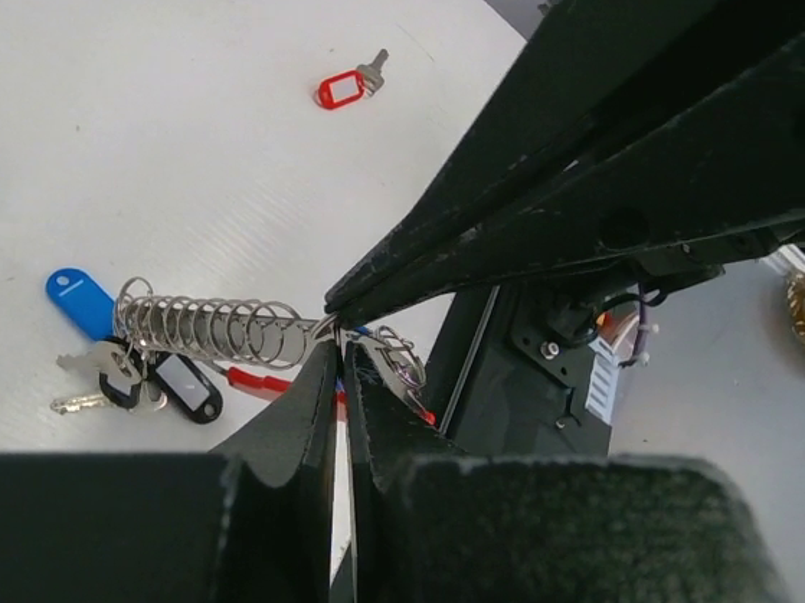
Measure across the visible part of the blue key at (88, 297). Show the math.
Actual size ~ 2.2 cm
Edges: (68, 318), (100, 286)
Size in the image = sqrt((100 - 68)**2 + (318 - 286)**2) = 45 px
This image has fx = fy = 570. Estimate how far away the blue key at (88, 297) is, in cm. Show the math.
Distance = focal length * actual size / size in the image = 570 * 2.2 / 45 = 27.9 cm
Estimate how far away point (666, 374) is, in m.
0.50
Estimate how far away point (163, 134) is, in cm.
34.7
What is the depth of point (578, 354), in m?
0.45
